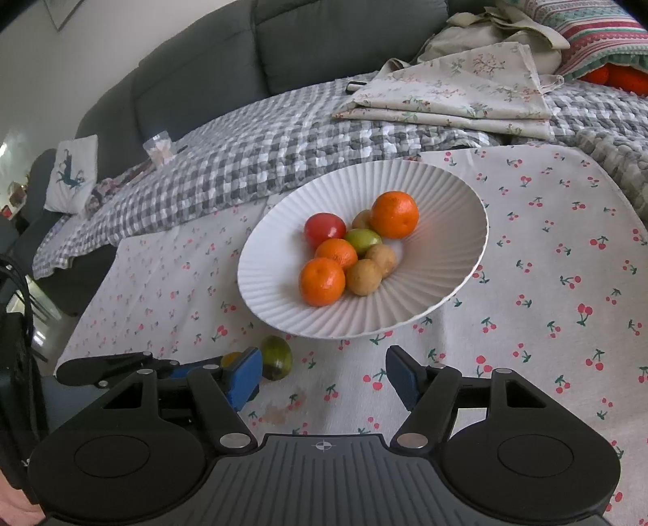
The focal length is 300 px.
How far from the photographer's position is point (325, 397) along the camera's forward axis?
0.640ft

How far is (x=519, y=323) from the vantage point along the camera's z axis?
17.5 centimetres

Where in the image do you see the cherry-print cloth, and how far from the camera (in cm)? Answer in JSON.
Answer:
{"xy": [547, 283], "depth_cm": 18.0}

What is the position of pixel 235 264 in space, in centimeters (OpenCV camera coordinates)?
(-10.2, -1.7, 33.4)

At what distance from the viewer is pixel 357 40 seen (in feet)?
1.986

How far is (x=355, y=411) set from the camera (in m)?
0.181

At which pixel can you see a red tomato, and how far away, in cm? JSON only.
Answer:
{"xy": [324, 230], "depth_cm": 26.3}

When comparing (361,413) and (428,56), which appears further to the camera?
(428,56)

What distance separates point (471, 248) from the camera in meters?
0.192

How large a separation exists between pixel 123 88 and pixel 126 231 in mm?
931

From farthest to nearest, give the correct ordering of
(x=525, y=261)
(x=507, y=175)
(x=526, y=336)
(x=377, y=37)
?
(x=377, y=37) → (x=507, y=175) → (x=525, y=261) → (x=526, y=336)

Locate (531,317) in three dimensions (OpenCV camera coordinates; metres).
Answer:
(0.143, 0.026, 0.172)

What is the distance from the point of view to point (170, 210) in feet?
1.560

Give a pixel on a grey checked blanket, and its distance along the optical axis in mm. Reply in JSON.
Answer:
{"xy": [263, 154], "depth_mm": 416}

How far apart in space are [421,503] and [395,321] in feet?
0.451

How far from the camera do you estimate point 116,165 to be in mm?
1011

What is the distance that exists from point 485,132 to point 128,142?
1273 millimetres

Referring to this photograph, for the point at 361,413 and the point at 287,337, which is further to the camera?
the point at 287,337

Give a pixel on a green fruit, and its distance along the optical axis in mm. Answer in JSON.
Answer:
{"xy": [276, 357], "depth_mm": 209}

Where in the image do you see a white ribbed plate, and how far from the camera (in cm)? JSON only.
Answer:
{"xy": [446, 194], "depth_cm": 24.5}

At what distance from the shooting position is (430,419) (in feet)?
0.209

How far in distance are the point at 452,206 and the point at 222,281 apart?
246 millimetres
